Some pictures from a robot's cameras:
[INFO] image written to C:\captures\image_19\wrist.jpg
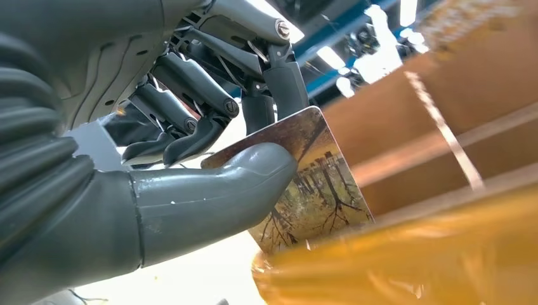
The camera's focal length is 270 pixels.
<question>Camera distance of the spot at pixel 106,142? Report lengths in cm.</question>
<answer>The depth is 60.3 cm.</answer>
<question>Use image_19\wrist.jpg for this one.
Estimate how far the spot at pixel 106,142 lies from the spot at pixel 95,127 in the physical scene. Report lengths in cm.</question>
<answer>I get 4.1 cm.</answer>
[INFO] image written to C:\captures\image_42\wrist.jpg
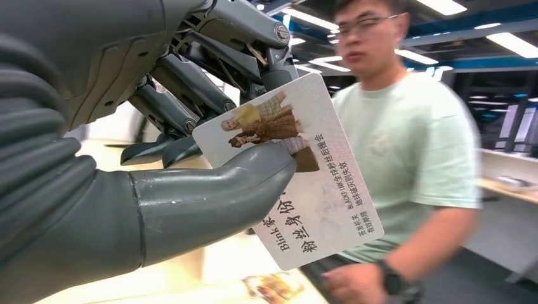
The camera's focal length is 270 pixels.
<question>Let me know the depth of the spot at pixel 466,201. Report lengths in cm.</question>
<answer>Around 51.2 cm.</answer>
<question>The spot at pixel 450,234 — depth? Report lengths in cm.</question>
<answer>Roughly 50.3 cm from the viewpoint.</answer>
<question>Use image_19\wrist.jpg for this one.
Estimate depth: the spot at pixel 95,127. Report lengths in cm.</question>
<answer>It's about 59.9 cm away.</answer>
